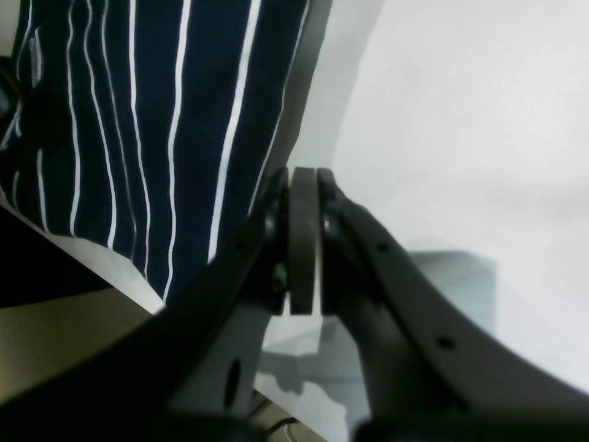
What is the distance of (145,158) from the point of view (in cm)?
24.2

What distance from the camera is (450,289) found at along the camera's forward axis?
14.5 centimetres

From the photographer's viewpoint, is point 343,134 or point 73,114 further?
point 73,114

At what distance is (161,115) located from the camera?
0.226 meters

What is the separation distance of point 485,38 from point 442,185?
2.37 inches

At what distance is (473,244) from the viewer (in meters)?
0.139

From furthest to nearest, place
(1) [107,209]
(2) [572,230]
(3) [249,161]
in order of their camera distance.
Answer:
(1) [107,209], (3) [249,161], (2) [572,230]

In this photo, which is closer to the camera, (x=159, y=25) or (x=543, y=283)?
(x=543, y=283)

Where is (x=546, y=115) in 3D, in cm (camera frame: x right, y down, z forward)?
(9.6, -4.0, 12.3)

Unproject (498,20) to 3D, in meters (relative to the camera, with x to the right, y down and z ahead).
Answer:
(0.080, -0.079, 0.128)

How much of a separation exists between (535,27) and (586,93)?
0.101 ft

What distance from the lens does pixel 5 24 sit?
0.332m

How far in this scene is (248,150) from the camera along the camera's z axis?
194mm

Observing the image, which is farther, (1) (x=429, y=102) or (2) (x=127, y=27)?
(2) (x=127, y=27)

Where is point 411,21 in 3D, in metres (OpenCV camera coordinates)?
(0.052, -0.087, 0.145)

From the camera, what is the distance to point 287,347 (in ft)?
0.637

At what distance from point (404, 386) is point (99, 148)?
0.948 ft

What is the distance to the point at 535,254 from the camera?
12.8 cm

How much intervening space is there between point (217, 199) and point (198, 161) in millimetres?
27

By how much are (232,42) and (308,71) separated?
5.2 cm

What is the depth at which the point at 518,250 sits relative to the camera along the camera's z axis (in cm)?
13.1

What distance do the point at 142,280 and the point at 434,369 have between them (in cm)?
24.9

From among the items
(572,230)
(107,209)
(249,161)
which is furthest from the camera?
(107,209)
